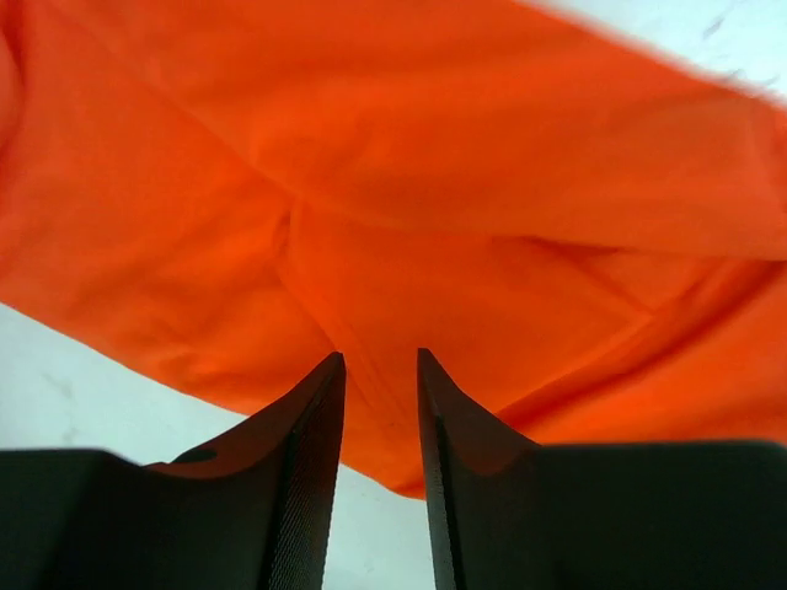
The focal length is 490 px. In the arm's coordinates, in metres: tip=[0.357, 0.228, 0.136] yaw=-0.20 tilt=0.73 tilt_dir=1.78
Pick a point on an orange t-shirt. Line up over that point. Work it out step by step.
Orange t-shirt: at (250, 189)
Where the gripper would land: (458, 295)
Gap right in the picture ≈ -0.123 m
Gap up in the picture ≈ 0.056 m
Picture right, in the arm's axes = (cos(yaw), sin(yaw)) = (cos(-0.20), sin(-0.20)) = (0.980, -0.199)
Picture up, in the arm's axes = (-sin(yaw), cos(yaw)) = (0.199, 0.980)
Move = gap right × picture right + gap up × picture up = -0.123 × (0.980, -0.199) + 0.056 × (0.199, 0.980) = (-0.109, 0.079) m
New position = tip + move = (0.357, 0.228) + (-0.109, 0.079) = (0.248, 0.307) m
Length of the move = √((-0.109)² + 0.079²) = 0.135 m
Already lined up (within 0.02 m)? 0.135 ≥ 0.02, so no
